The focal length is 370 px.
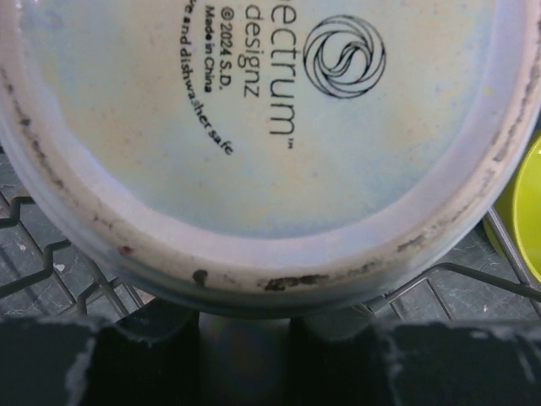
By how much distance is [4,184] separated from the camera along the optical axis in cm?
20.7

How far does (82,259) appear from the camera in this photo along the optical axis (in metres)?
0.215

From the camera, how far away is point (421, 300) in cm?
25.1

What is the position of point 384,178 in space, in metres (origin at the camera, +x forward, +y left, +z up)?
(0.061, -0.019, 0.004)

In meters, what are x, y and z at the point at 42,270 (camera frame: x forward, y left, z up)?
(0.212, 0.138, -0.041)

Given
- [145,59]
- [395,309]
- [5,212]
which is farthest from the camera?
[395,309]

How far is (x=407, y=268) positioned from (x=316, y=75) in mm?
35

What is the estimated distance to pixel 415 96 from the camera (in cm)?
6.2

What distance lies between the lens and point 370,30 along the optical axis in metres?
0.061

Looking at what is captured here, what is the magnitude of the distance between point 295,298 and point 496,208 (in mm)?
204

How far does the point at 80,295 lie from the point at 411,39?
22.4 cm

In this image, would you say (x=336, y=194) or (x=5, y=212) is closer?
(x=336, y=194)

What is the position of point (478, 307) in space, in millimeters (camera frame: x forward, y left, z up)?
(258, -143, -72)

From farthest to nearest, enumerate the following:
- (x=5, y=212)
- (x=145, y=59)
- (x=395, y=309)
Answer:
(x=395, y=309)
(x=5, y=212)
(x=145, y=59)

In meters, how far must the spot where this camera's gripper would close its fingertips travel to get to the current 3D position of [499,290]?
0.207

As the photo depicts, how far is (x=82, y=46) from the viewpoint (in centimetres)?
5.6

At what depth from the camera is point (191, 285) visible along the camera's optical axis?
5.6 cm

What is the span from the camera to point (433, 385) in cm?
3.1

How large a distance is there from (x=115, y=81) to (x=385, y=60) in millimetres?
45

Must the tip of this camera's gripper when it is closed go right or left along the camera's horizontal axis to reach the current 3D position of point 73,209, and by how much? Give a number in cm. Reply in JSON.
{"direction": "left", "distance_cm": 2.1}

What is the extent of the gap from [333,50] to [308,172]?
0.068 ft

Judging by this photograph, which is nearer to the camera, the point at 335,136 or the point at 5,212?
the point at 335,136

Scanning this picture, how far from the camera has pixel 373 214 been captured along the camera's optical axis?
6.0 cm

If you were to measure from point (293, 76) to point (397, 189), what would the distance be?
2.5 cm

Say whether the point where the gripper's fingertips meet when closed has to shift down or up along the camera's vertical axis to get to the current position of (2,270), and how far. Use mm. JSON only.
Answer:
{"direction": "down", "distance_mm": 21}

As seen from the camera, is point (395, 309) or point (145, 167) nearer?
point (145, 167)

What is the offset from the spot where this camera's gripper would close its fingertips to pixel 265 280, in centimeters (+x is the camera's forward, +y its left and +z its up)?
(-9.2, -0.9, 0.7)
